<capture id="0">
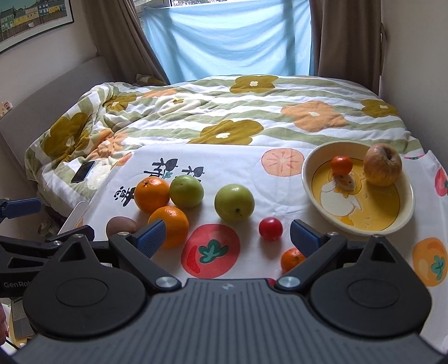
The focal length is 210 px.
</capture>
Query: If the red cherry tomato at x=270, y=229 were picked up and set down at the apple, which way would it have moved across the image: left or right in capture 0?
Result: right
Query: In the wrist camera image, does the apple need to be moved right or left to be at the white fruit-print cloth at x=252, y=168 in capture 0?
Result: left
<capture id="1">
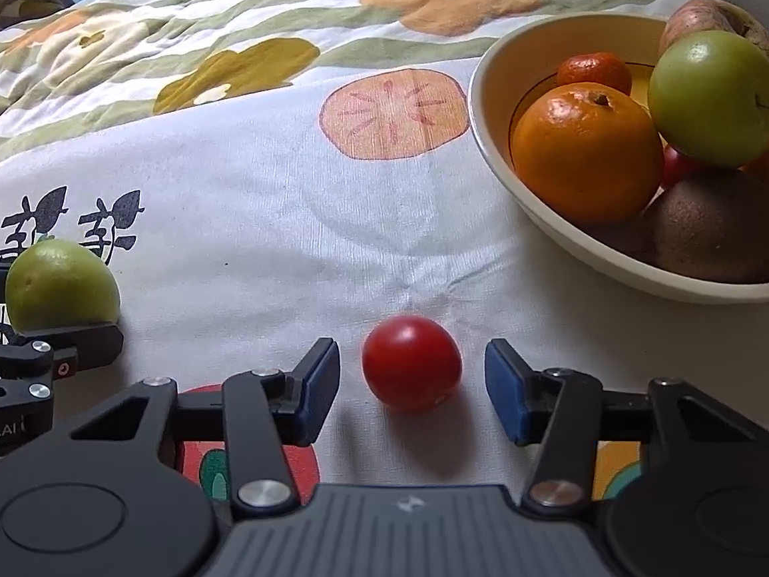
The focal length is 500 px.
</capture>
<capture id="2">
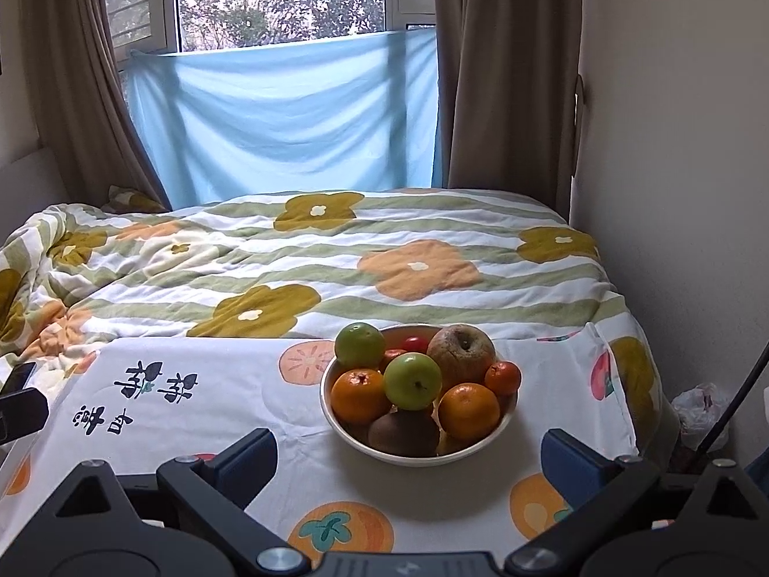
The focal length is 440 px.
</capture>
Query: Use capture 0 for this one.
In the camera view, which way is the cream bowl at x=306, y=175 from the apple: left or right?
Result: left
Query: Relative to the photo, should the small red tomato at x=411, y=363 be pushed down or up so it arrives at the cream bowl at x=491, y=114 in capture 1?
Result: up
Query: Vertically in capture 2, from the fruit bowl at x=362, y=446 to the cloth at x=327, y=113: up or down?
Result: up
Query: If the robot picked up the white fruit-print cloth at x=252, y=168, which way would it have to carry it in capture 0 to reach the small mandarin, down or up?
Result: down
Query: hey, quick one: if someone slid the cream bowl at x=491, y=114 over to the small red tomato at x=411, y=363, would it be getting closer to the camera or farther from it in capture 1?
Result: closer
